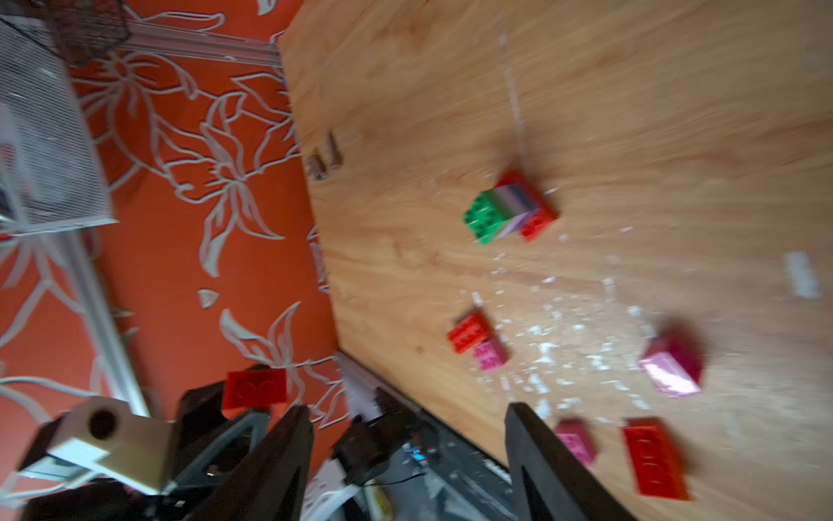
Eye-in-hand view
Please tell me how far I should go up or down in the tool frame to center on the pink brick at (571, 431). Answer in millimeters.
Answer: down: 205 mm
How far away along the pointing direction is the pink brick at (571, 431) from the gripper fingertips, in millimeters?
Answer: 136 mm
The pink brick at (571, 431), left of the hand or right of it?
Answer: right
